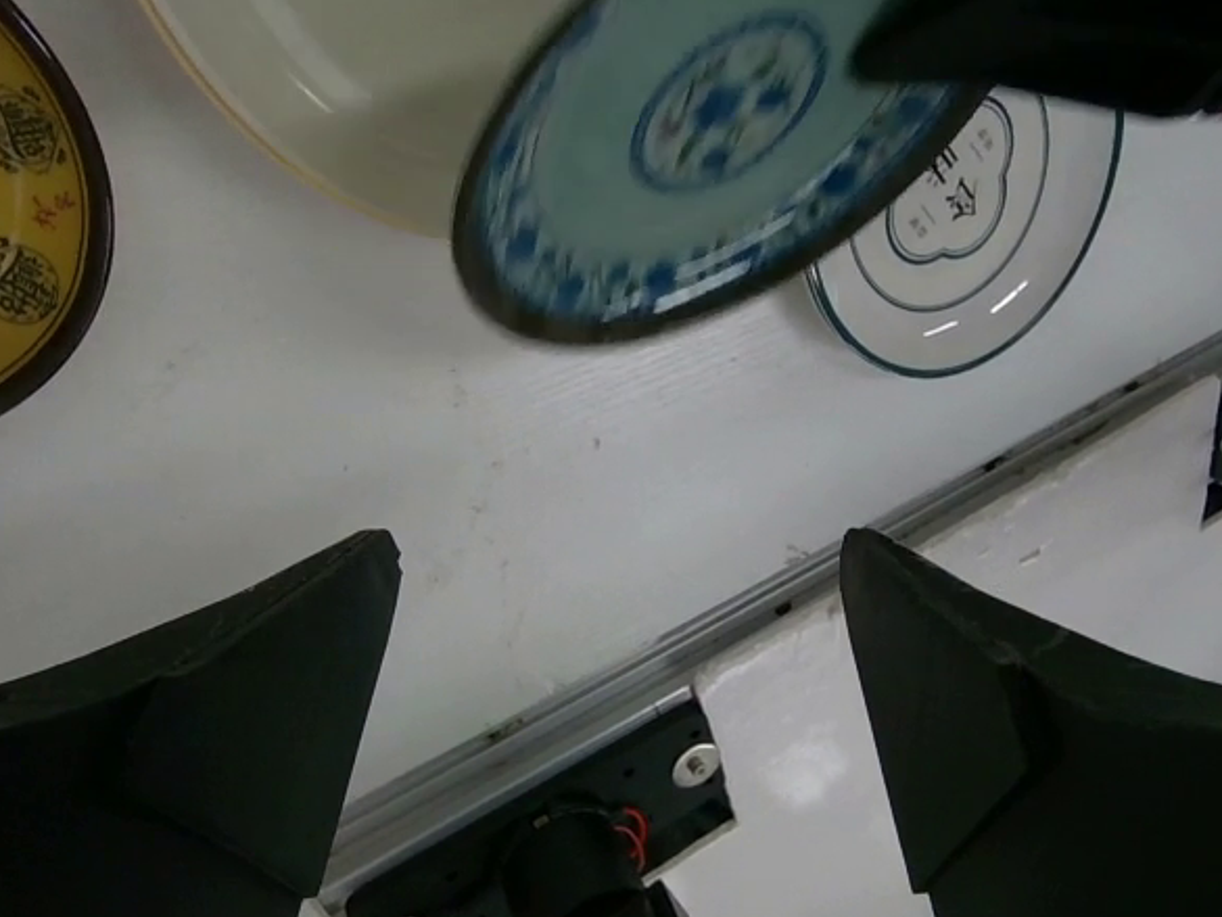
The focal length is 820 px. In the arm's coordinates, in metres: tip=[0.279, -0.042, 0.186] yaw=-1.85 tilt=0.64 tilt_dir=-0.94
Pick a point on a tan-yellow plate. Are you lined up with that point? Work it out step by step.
Tan-yellow plate: at (42, 222)
Spot straight below the gripper: (428, 335)
Error right in the picture: about -0.106 m
Error up in the picture: about 0.048 m
Picture right, in the arm's axes = (cos(yaw), sin(yaw)) = (cos(-1.85), sin(-1.85)) = (-0.276, -0.961)
Picture up, in the arm's axes = (-sin(yaw), cos(yaw)) = (0.961, -0.276)
Move = error right * picture right + error up * picture up = -0.106 * (-0.276, -0.961) + 0.048 * (0.961, -0.276) = (0.075, 0.089) m
New position = tip + move = (0.279, -0.042) + (0.075, 0.089) = (0.354, 0.047) m
Length of the move = sqrt(0.075^2 + 0.089^2) = 0.116 m
Lined up (within 0.02 m)? 0.116 >= 0.02, so no
